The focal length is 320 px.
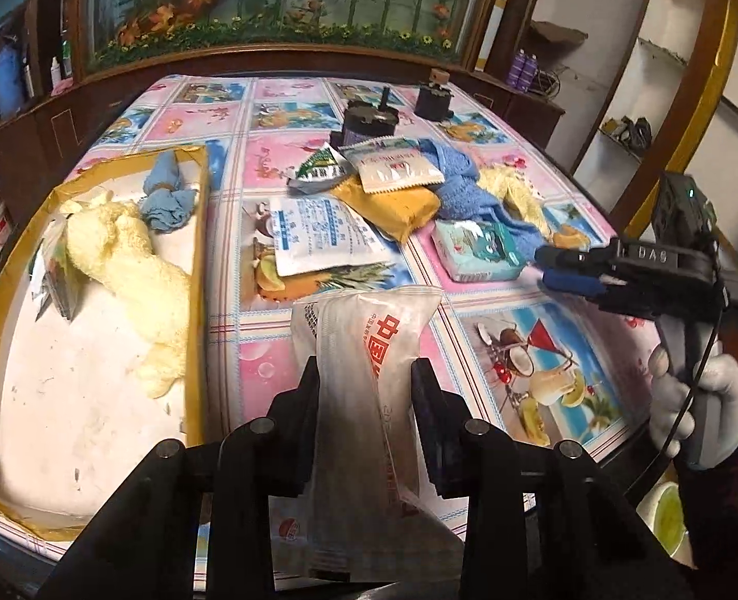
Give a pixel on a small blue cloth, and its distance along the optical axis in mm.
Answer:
(167, 202), 207 mm

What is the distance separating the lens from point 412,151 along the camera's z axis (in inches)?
10.19

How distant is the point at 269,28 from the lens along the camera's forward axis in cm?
90.1

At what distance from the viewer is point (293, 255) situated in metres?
0.208

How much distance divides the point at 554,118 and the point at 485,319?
1753 mm

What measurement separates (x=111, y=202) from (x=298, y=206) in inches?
5.60

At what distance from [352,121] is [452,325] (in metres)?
0.233

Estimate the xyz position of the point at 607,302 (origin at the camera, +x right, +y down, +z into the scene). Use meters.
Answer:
(0.211, 0.003, 0.224)

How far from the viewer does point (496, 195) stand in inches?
11.77

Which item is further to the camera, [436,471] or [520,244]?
[520,244]

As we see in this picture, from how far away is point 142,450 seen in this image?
0.405ft

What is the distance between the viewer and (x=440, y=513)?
0.455 feet

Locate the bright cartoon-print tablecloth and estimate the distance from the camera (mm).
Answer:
(479, 367), 202 mm

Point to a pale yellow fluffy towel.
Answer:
(123, 264)

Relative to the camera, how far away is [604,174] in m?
1.089

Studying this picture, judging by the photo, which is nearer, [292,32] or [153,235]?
[153,235]

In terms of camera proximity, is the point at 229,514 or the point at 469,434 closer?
the point at 229,514

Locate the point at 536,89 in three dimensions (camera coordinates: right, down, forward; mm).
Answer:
(896, -1110, 1246)

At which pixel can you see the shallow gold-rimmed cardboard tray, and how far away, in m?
(198, 284), 0.147 m

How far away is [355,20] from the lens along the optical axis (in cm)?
97.6

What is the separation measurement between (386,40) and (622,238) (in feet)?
4.747
